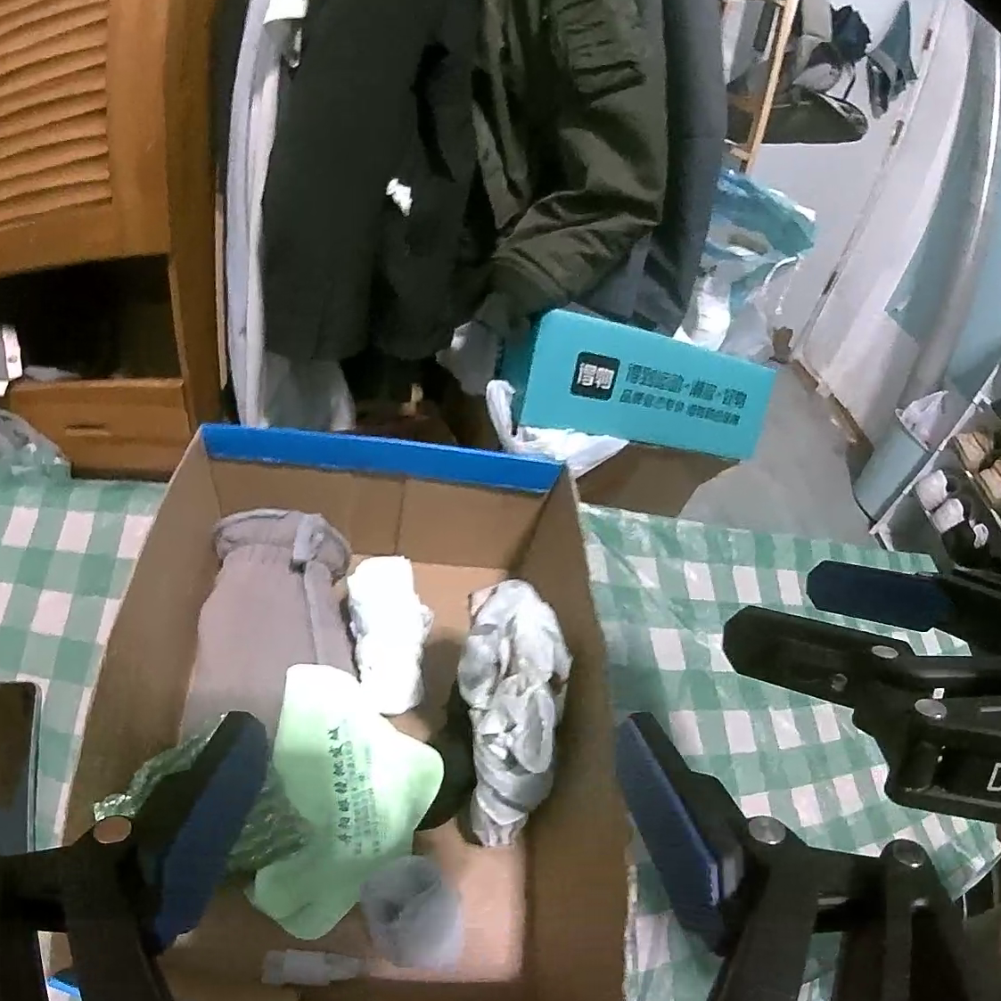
### Which vertical direction in the frame gets the small grey rolled sock over to the crumpled pale grey cloth at [513, 685]?
up

### To be at the white wad, must the teal box at [638, 399] go farther from the camera or closer to it?
closer

### Which way, left or right, should the white wad be dragged across the image to reach the teal box at [638, 399]?
right

